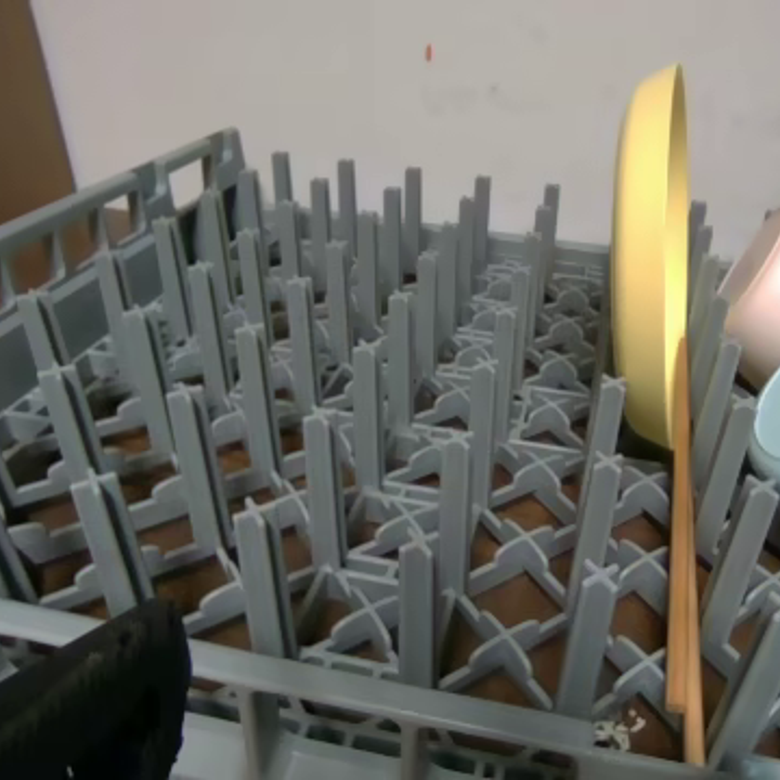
Operator: What is the remaining forward travel for the fingers to reach the plate at pixel (646, 239)?
(A) 20.4 centimeters
(B) 33.3 centimeters
Robot: (A)
Operator: So is the plate at pixel (646, 239) left of the fingers, or right of them?
(A) left
(B) right
Robot: (B)
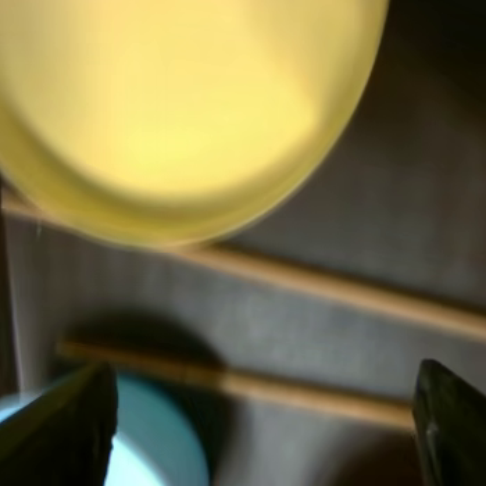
Operator: What is the remaining forward travel for the fingers to reach the chopsticks at pixel (375, 299)?
(A) 14.2 centimeters
(B) 23.7 centimeters
(C) 39.6 centimeters
(D) 8.5 centimeters
Robot: (D)
Operator: So is the plate at pixel (161, 99) left of the fingers, or right of them?
(A) right
(B) left
Robot: (B)
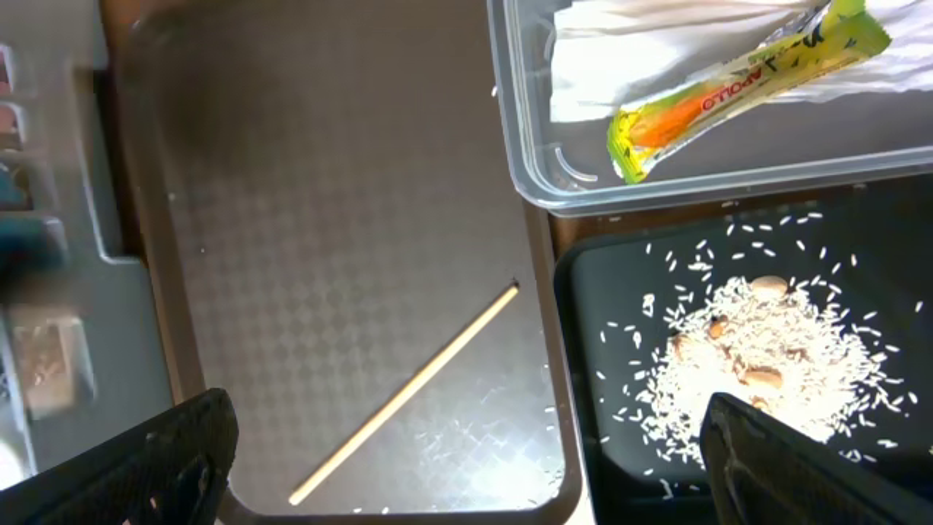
Operator: What is the remaining forward travel for the fingers to reach the wrapper at pixel (745, 80)?
(A) 36.5 centimeters
(B) 5.0 centimeters
(C) 9.7 centimeters
(D) 18.8 centimeters
Robot: (D)
Operator: So is the wrapper at pixel (745, 80) left of the fingers, or right of them?
(A) left
(B) right
Robot: (B)
